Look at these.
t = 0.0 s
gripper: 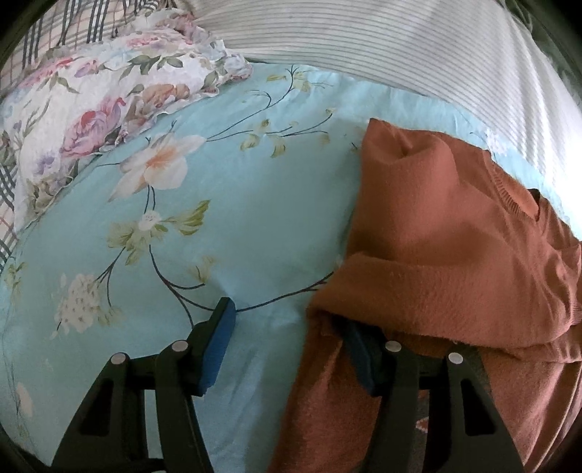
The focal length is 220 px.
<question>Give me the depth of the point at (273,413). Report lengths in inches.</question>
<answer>3.5 inches or so.</answer>
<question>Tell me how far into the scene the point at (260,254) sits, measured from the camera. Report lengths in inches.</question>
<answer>The depth is 5.4 inches.</answer>
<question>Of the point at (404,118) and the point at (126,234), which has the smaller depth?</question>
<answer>The point at (126,234) is closest.</answer>
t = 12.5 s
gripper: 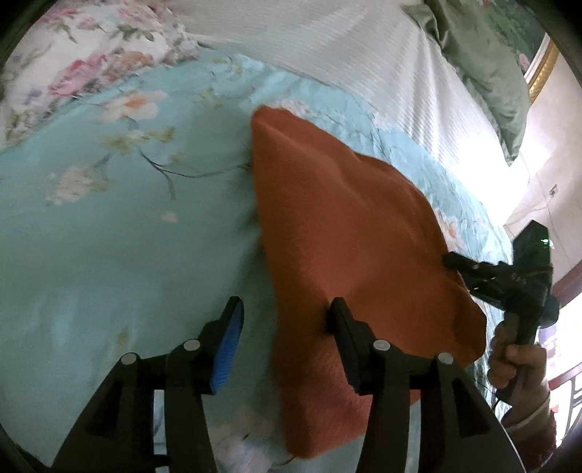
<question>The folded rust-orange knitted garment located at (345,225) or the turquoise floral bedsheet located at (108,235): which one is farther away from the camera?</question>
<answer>The folded rust-orange knitted garment is the farther one.</answer>
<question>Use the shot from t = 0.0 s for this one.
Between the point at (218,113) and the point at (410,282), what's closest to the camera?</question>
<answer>Going with the point at (410,282).</answer>
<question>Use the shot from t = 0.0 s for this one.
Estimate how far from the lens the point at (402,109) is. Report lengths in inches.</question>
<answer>The point at (402,109) sits about 9.1 inches away.</answer>
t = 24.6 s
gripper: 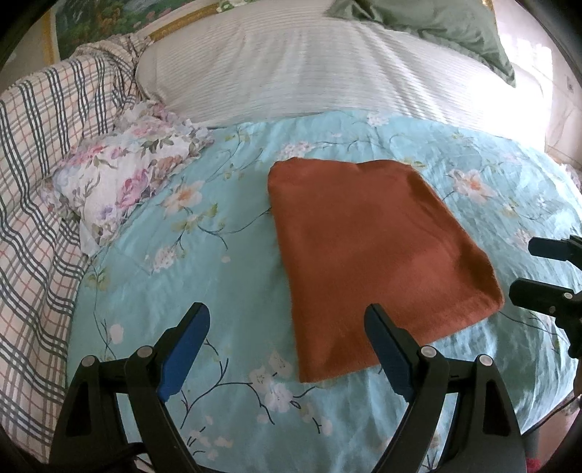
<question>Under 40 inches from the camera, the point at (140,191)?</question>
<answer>Yes.</answer>
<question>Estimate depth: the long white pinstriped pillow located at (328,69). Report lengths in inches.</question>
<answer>The camera is 16.4 inches from the long white pinstriped pillow located at (328,69).</answer>
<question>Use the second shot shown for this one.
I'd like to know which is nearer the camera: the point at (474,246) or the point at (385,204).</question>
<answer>The point at (385,204), by the look of it.</answer>
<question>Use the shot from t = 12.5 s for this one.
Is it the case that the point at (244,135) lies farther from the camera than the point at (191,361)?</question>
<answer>Yes.</answer>
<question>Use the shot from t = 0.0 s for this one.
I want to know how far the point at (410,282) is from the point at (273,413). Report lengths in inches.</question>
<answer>Around 3.6 inches, point to point.</answer>
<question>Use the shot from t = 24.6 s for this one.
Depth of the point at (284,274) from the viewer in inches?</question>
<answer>Approximately 10.3 inches.</answer>
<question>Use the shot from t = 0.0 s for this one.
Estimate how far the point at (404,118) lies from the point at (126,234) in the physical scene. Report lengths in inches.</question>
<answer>It's about 12.7 inches.</answer>
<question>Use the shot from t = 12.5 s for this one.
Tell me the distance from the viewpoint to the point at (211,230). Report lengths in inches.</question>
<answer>6.5 inches, roughly.</answer>
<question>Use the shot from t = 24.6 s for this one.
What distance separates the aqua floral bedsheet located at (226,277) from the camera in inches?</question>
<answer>The camera is 10.7 inches from the aqua floral bedsheet located at (226,277).</answer>
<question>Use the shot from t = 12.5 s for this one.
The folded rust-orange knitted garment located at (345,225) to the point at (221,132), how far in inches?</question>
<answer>6.8 inches</answer>
